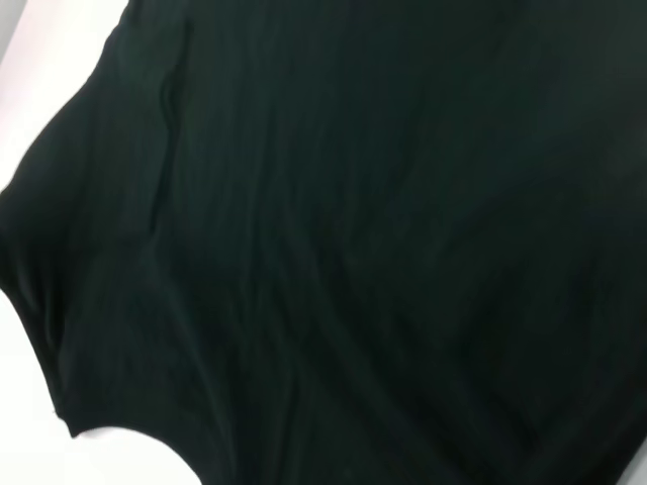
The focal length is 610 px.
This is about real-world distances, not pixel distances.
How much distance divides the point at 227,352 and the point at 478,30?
19.9cm

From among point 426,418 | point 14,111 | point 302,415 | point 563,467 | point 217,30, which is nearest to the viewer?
point 563,467

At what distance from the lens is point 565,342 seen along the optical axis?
0.700 ft

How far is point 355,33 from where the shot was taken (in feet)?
1.087

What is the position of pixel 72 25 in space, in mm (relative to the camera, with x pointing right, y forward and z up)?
(-253, 609, 216)

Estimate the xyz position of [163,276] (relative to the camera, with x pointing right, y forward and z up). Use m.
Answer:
(-0.103, 0.380, -0.020)

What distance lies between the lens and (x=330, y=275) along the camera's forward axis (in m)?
0.291

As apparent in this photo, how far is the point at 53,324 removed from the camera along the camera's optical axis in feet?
1.462

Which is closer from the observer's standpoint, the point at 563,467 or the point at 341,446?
the point at 563,467

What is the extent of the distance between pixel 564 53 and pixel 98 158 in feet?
1.164

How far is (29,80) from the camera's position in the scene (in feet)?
2.096

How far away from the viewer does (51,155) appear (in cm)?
51.0

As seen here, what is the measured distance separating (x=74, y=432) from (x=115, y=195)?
16.4 centimetres

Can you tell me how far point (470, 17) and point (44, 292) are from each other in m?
0.358

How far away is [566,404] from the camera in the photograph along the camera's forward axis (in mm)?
207

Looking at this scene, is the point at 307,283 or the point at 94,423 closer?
the point at 307,283

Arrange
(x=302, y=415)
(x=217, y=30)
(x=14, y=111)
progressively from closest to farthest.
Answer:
1. (x=302, y=415)
2. (x=217, y=30)
3. (x=14, y=111)

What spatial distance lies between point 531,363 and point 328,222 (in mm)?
123

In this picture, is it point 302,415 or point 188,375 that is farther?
point 188,375

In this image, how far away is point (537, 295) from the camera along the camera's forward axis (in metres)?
0.224

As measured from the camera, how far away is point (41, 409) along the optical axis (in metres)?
0.421

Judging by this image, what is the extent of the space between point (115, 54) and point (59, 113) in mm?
77

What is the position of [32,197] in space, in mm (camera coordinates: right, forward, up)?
(-239, 498, 38)
